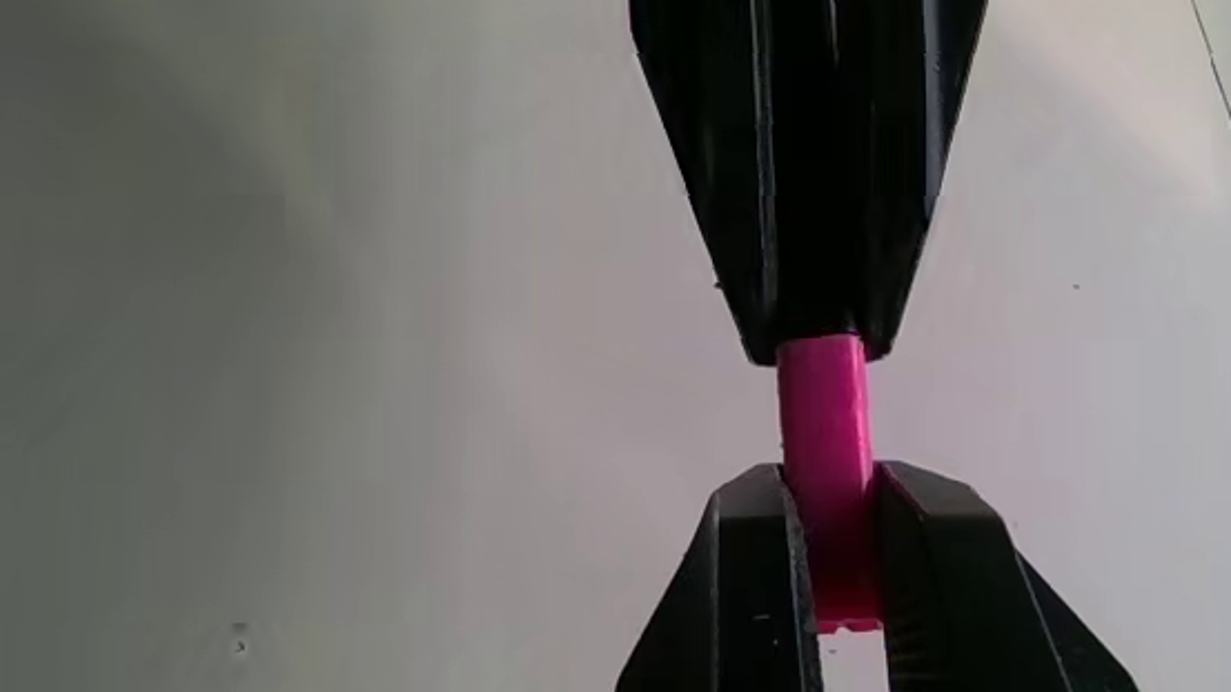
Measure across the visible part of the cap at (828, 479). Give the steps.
Real span ≈ 3.1 cm
Endpoints: (819, 337), (839, 626)
Span in the image = √((839 - 819)² + (626 - 337)²) = 290 px
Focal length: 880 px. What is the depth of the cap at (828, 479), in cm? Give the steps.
Distance = focal length · real span / span in the image = 880 · 3.1 / 290 = 9.4 cm
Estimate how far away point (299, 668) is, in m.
0.155
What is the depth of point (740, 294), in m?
0.091
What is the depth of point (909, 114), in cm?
8.3
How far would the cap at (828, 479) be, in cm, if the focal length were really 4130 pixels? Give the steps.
Distance = focal length · real span / span in the image = 4130 · 3.1 / 290 = 44.1 cm
